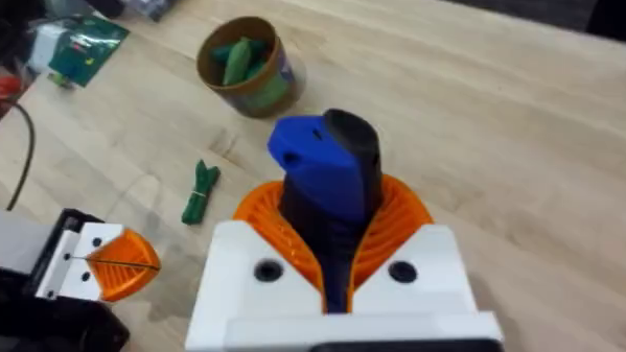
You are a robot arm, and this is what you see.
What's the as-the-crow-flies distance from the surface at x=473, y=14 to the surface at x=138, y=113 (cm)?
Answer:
The Euclidean distance from the surface at x=473, y=14 to the surface at x=138, y=113 measures 63.3 centimetres.
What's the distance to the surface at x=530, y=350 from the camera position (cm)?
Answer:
The image puts the surface at x=530, y=350 at a depth of 40.8 centimetres.
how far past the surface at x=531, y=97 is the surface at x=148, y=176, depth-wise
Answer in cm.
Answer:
The surface at x=148, y=176 sits deeper in the scene than the surface at x=531, y=97, by 17.0 centimetres.
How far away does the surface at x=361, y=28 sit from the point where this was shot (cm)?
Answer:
From where the picture was taken, the surface at x=361, y=28 is about 66.1 centimetres away.
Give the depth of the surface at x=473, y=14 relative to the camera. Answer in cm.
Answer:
The surface at x=473, y=14 lies at roughly 59.5 centimetres from the camera.
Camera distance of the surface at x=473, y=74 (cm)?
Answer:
The camera sees the surface at x=473, y=74 at a depth of 55.7 centimetres.
